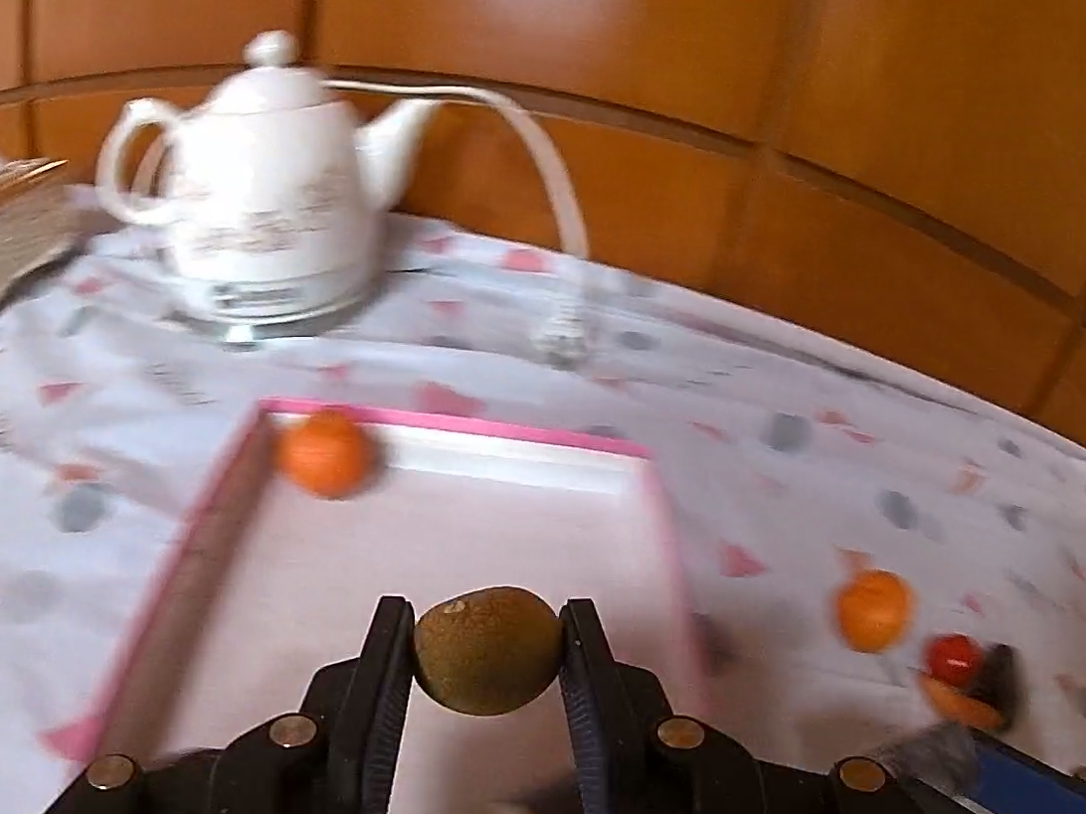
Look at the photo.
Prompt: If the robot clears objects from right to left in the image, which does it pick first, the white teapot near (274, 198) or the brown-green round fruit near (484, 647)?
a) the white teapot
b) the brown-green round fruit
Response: b

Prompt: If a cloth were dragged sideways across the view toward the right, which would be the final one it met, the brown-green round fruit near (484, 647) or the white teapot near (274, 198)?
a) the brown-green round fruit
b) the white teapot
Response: a

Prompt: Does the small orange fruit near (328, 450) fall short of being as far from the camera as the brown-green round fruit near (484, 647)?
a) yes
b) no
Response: b

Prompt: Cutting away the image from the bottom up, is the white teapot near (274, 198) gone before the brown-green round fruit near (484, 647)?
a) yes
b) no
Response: b

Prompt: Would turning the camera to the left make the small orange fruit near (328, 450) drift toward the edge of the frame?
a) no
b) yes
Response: a

